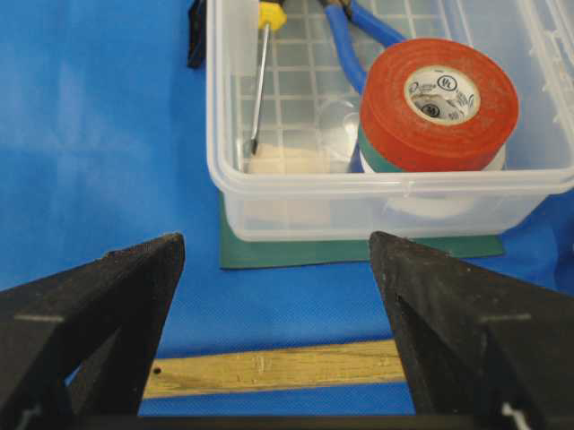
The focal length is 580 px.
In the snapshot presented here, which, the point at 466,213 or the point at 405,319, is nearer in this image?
the point at 405,319

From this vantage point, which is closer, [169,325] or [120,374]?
[120,374]

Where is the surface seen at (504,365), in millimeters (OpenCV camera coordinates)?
(32, 20, 83)

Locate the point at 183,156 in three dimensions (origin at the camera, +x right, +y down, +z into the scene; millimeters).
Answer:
(-62, -42, 360)

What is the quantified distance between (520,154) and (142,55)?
0.825ft

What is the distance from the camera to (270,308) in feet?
1.04

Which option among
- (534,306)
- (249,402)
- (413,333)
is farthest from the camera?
(249,402)

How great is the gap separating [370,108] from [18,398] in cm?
23.2

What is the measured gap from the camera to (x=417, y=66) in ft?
0.97

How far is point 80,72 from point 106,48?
0.03 metres

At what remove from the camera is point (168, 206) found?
1.127 ft

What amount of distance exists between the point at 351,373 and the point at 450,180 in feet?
0.36

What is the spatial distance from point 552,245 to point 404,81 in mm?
136

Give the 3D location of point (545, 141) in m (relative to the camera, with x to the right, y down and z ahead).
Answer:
(0.138, -0.043, 0.307)

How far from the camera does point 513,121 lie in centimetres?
27.9

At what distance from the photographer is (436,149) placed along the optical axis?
0.887 ft

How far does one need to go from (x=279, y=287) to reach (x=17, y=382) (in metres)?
0.25

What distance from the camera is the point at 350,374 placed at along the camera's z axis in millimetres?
296

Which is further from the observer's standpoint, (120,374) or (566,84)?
(566,84)

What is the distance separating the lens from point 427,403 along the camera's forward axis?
0.390 feet

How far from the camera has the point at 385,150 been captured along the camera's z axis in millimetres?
284

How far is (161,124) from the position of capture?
1.217 ft

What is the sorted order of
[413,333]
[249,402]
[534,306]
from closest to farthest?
[534,306]
[413,333]
[249,402]
